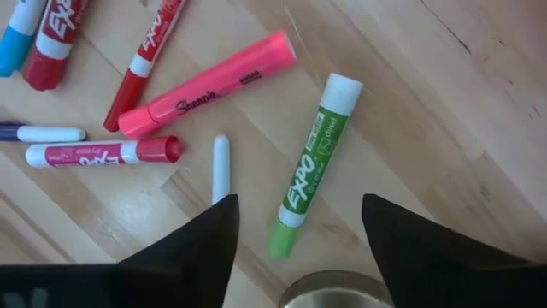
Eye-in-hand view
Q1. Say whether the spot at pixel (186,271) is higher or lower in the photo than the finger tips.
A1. In the photo, the spot at pixel (186,271) appears lower than the finger tips.

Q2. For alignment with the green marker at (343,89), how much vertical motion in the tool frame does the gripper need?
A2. Looks like 38 millimeters up.

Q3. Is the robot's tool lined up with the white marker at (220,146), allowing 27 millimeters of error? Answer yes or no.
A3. No.

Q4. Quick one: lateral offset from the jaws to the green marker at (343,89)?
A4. Roughly 24 millimeters to the right.

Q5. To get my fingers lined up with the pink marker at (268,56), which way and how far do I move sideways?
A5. Approximately 14 millimeters to the left.

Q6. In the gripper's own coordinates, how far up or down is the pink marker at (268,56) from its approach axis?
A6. 53 millimeters up relative to the gripper axis.

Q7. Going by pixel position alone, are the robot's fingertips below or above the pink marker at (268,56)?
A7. In the picture, the robot's fingertips are below the pink marker at (268,56).

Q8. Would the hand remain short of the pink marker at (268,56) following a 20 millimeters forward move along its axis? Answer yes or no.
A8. Yes.

